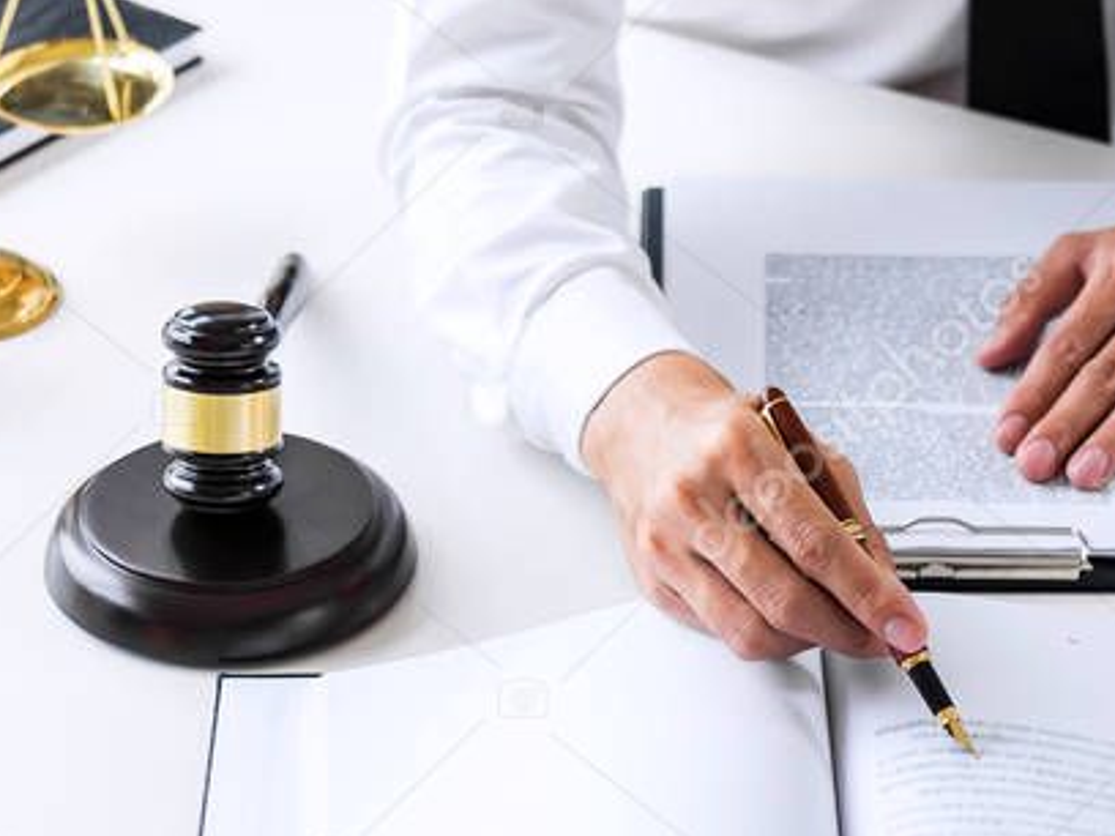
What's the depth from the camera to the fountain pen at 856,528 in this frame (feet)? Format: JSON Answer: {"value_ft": 5}
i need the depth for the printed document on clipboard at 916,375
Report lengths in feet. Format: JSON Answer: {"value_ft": 5}
